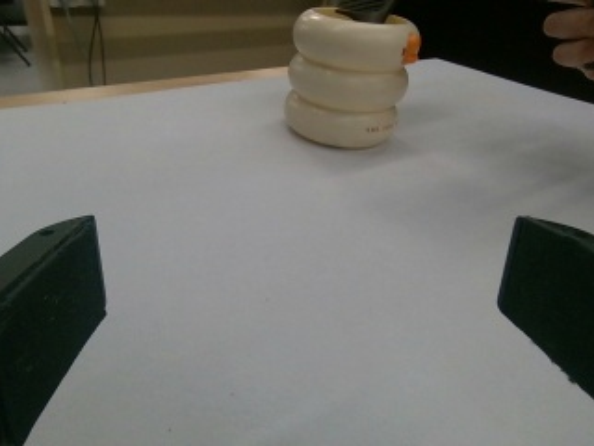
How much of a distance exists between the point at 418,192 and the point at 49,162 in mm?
273

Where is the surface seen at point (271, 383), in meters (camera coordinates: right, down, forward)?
(-0.010, 0.065, 0.162)

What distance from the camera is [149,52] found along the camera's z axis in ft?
4.75

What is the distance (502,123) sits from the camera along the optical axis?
0.47 meters

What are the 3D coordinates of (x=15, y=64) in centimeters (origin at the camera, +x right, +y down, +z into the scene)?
(-190.2, -107.8, 254.1)

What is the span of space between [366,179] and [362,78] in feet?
0.26

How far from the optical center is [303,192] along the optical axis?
0.29 meters

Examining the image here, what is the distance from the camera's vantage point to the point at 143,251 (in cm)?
21.4

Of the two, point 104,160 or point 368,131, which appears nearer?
point 104,160

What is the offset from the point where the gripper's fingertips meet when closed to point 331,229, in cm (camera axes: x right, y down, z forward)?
(2.2, -0.4, 14.1)

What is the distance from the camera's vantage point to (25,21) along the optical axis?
2.69 metres

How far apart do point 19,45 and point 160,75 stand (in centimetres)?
196.2

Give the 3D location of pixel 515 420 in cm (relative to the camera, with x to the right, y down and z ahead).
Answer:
(8.5, 7.8, 16.6)

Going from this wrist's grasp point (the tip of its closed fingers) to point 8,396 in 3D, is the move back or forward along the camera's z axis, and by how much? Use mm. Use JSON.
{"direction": "back", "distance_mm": 58}

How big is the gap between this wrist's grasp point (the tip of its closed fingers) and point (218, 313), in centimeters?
8.8

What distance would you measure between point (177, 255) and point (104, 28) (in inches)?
56.84

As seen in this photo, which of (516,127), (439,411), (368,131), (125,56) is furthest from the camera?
(125,56)

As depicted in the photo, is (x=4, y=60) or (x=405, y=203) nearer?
(x=405, y=203)

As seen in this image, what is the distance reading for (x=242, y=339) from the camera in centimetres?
17.7

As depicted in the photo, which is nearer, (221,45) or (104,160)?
(104,160)

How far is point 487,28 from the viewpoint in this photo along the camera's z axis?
92.0 cm

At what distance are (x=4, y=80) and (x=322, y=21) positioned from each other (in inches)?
109.30

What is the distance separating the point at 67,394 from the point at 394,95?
303mm

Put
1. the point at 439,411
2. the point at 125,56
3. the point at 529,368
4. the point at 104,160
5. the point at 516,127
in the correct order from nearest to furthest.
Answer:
1. the point at 439,411
2. the point at 529,368
3. the point at 104,160
4. the point at 516,127
5. the point at 125,56

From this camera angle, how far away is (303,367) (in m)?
0.17

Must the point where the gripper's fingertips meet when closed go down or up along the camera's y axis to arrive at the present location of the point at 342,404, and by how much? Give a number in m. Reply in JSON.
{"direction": "down", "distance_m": 0.063}

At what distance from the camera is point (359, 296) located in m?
0.21
